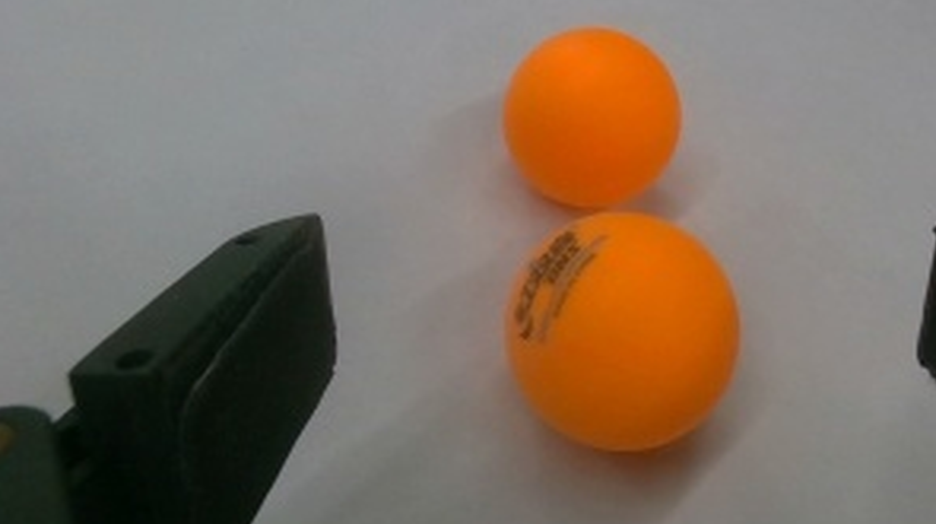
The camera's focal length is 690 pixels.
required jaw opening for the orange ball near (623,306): 3.7 cm
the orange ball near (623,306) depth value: 10.3 cm
